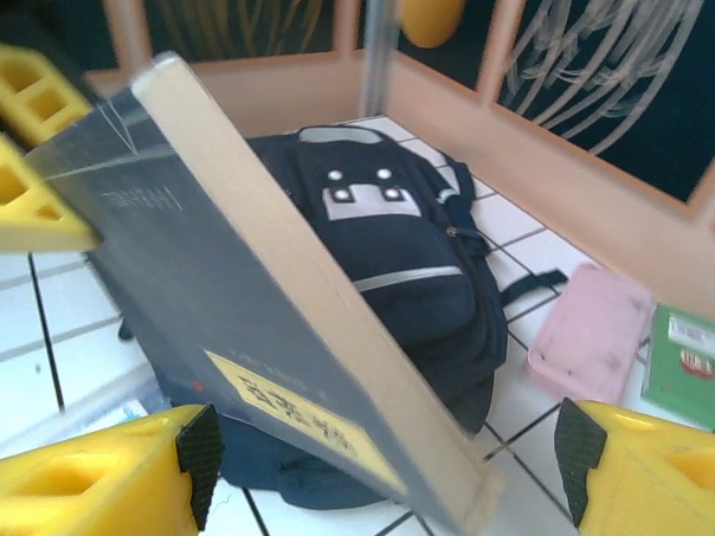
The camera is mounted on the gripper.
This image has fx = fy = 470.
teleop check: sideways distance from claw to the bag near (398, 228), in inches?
0.7 right
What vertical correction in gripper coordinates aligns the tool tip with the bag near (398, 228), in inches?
4.6 down
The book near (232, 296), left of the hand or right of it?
left
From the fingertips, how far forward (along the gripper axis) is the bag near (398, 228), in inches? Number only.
14.7
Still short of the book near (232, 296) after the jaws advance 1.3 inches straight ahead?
No
